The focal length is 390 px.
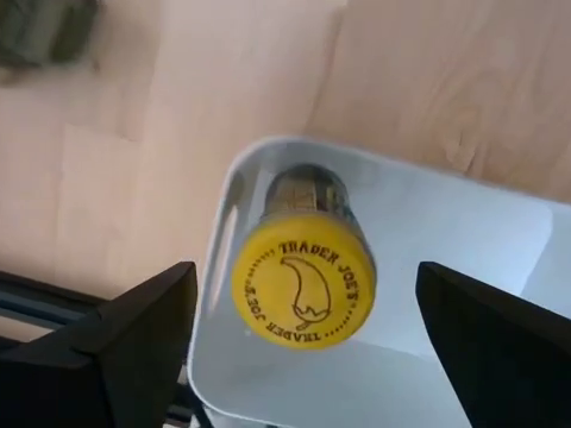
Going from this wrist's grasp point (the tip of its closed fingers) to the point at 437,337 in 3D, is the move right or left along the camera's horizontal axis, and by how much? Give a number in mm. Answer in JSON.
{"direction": "right", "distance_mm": 32}

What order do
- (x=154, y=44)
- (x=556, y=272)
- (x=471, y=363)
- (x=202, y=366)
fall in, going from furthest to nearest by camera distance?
(x=556, y=272) > (x=154, y=44) > (x=202, y=366) > (x=471, y=363)

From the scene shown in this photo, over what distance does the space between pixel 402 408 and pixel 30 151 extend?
269 mm

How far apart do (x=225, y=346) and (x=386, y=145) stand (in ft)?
0.477

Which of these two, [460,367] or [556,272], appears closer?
[460,367]

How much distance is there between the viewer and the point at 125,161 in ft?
0.756

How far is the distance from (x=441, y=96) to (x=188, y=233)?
169 millimetres

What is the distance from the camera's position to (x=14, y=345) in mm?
262

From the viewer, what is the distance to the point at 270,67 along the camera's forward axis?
8.42 inches

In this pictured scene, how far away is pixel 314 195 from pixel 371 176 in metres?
0.090

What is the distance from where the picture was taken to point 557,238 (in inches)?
9.36

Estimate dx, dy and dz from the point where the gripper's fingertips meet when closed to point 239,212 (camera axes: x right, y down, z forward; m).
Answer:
(-0.034, -0.021, 0.122)

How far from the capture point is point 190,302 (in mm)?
98

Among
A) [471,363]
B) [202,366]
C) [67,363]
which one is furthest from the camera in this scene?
[202,366]

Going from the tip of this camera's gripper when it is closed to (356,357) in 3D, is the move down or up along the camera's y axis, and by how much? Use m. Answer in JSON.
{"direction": "down", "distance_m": 0.072}

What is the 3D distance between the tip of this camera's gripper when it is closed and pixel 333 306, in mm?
22

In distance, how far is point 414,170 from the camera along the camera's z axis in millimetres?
225

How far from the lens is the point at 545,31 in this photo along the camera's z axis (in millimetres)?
207

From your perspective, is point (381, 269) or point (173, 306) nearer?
point (173, 306)

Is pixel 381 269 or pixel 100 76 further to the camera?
pixel 381 269

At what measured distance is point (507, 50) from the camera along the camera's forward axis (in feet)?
0.688

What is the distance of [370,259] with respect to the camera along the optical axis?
0.127 m

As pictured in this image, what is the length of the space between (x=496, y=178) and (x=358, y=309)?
0.499ft

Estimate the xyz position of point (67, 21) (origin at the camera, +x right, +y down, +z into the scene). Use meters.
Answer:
(-0.106, -0.093, 0.183)

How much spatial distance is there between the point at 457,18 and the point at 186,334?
0.208 metres

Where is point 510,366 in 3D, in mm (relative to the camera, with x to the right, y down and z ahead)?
(41, 28, 71)

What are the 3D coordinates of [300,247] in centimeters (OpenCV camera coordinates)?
(0.5, 1.1, 12.3)
